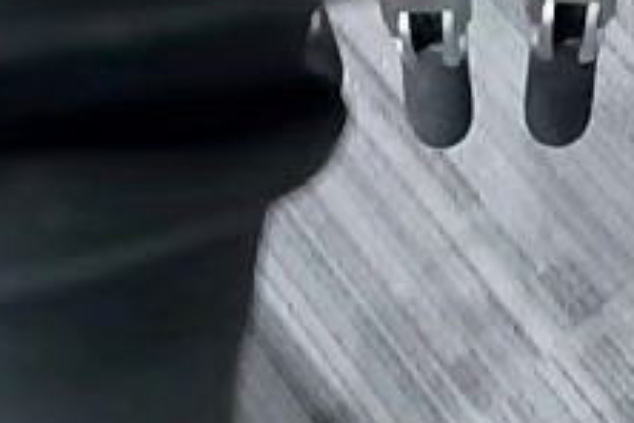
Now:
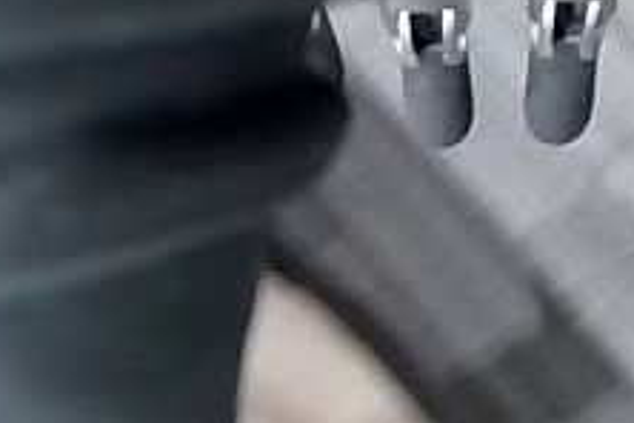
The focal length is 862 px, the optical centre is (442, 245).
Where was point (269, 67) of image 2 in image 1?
on the gripper
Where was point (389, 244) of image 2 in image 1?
hidden
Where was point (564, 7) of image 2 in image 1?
on the gripper
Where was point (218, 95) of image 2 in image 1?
on the gripper
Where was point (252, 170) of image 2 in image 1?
on the gripper
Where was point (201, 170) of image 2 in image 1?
on the gripper
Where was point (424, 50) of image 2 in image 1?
on the gripper
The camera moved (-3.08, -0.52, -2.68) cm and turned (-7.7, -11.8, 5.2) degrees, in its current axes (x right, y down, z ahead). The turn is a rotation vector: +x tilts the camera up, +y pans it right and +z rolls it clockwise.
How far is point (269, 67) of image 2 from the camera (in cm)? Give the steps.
In image 1: it moves with the camera, so can't triangulate
Depth by eye ≈ 6.4 cm
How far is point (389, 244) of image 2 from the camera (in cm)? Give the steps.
In image 1: hidden, so can't triangulate
Depth by eye ≈ 69.1 cm
